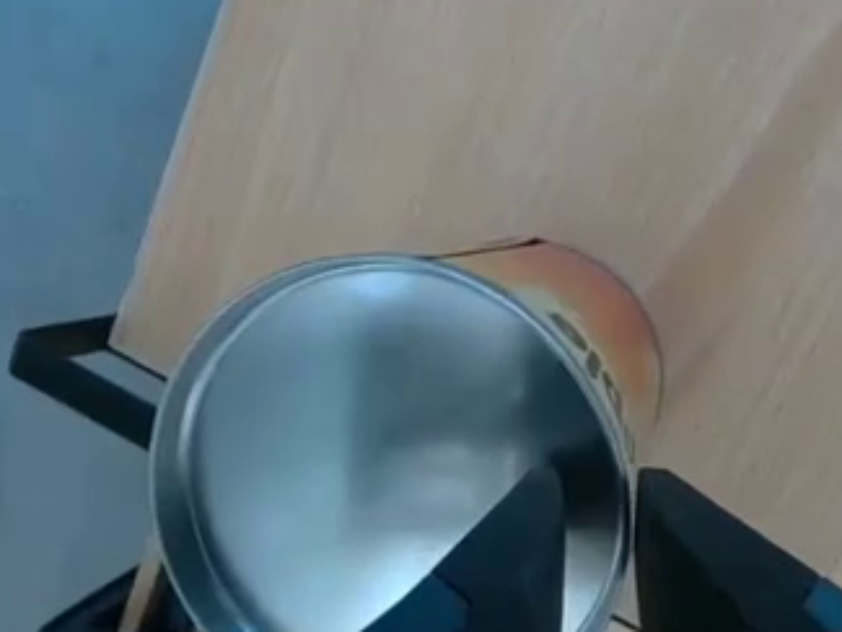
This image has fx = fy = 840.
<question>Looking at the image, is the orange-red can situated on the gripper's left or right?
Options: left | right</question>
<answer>left</answer>
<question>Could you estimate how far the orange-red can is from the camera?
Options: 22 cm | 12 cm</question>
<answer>12 cm</answer>
